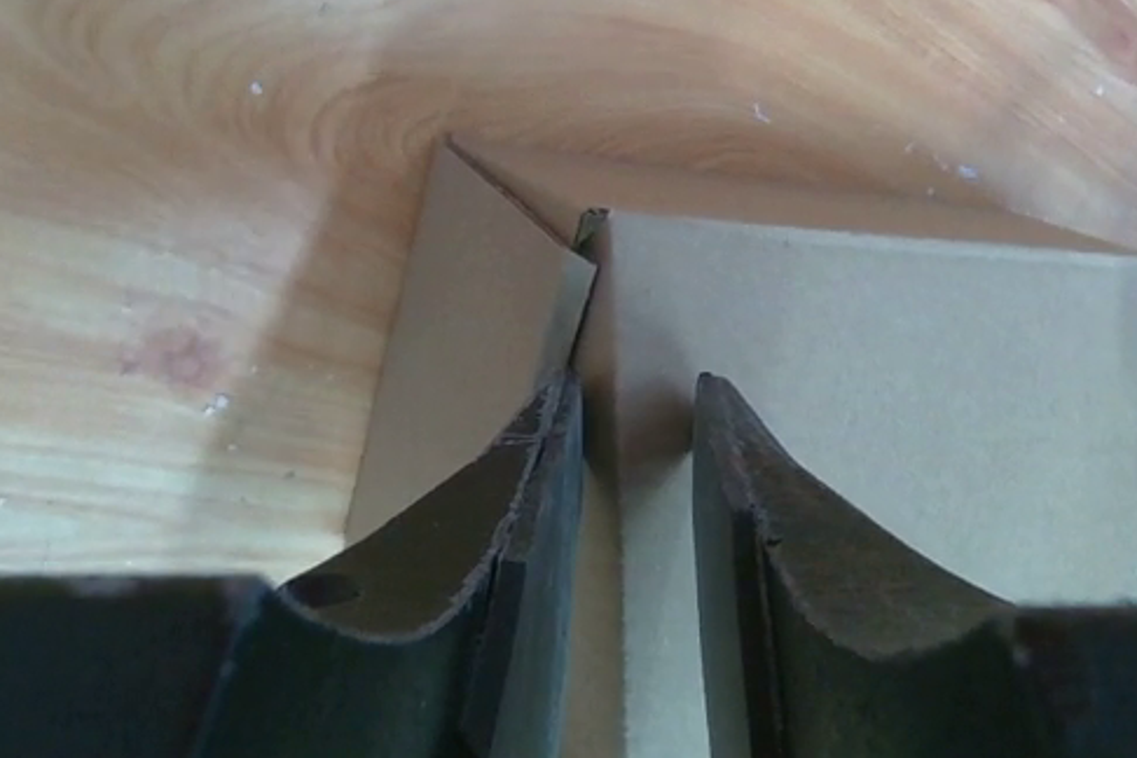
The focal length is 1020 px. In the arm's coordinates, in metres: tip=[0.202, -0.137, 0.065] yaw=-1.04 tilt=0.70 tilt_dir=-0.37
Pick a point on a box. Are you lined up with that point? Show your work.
Box: pixel (901, 380)
Going straight down, the gripper lands at: (635, 390)
Offset right in the image ~ 0.053 m
Offset up in the image ~ -0.015 m
Image right, in the arm's axes = (cos(yaw), sin(yaw)) = (cos(-1.04), sin(-1.04)) = (0.506, -0.862)
Image up, in the arm's axes = (-sin(yaw), cos(yaw)) = (0.862, 0.506)
Move = offset right * image right + offset up * image up = 0.053 * (0.506, -0.862) + (-0.015) * (0.862, 0.506) = (0.014, -0.053) m
Target = tip + move = (0.202, -0.137) + (0.014, -0.053) = (0.216, -0.190) m
Distance to move = sqrt(0.014**2 + (-0.053)**2) = 0.055 m
Lined up (within 0.02 m)? 0.055 >= 0.02, so no
